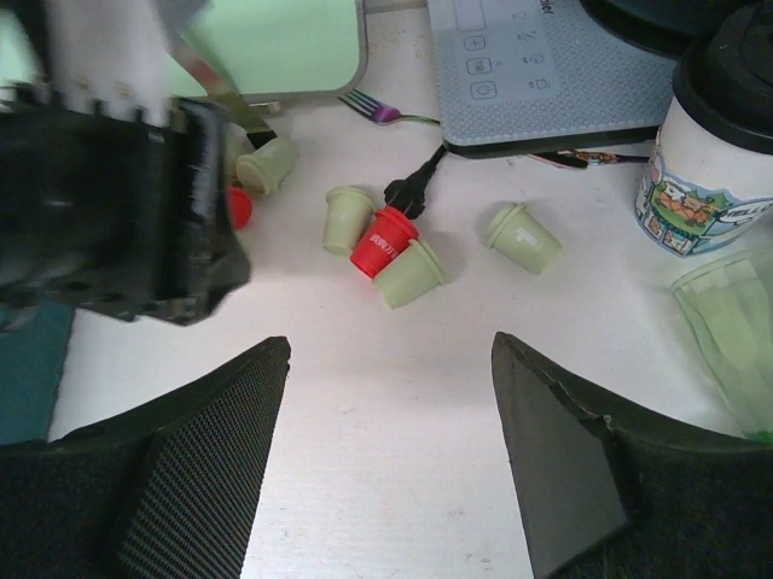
* **the flat grey cooker seen at (544,60) L/R:** right
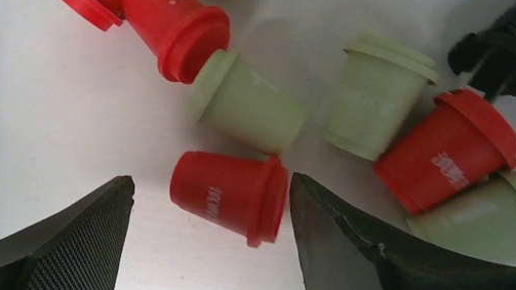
* **the black plug seen at (495,55) L/R:** right
